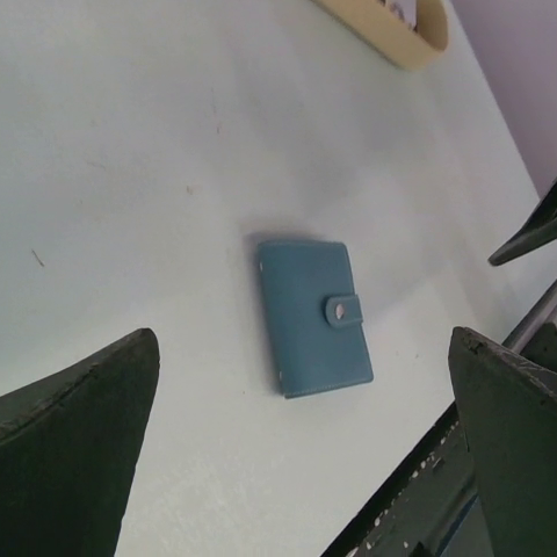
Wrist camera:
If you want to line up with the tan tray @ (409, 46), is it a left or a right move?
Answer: Right.
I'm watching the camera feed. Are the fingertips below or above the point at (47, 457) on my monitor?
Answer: Above.
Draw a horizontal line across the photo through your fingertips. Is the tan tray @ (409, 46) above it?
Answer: Yes.
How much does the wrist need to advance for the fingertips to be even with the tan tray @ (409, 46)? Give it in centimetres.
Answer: 41.6 centimetres.
